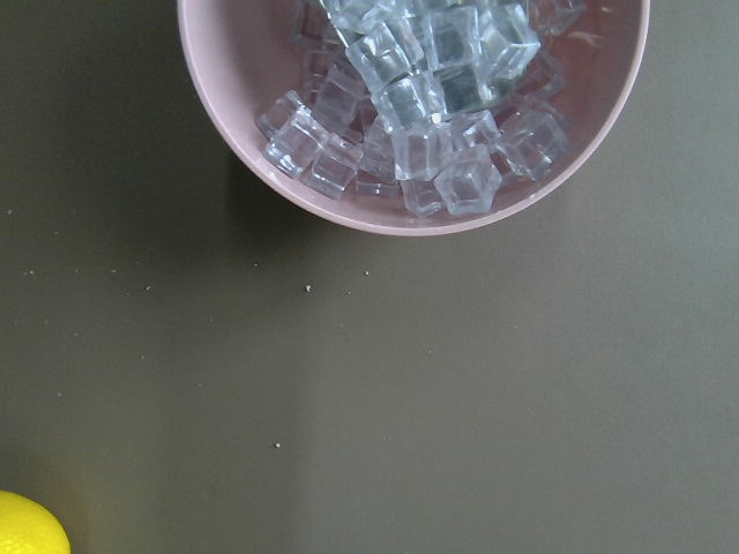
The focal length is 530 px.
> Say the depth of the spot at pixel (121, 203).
Looks like 33.1 cm.
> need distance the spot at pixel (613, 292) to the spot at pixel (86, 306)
Close to 32.7 cm.
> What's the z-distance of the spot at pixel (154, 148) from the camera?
It's 32.9 cm away.
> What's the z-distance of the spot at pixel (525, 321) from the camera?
Roughly 32.9 cm from the viewpoint.
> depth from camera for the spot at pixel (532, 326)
Close to 32.9 cm.
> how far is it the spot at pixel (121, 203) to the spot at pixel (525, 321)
My estimate is 26.0 cm.
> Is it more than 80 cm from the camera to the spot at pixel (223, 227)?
No.
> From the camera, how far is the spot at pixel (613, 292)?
The depth is 32.7 cm.
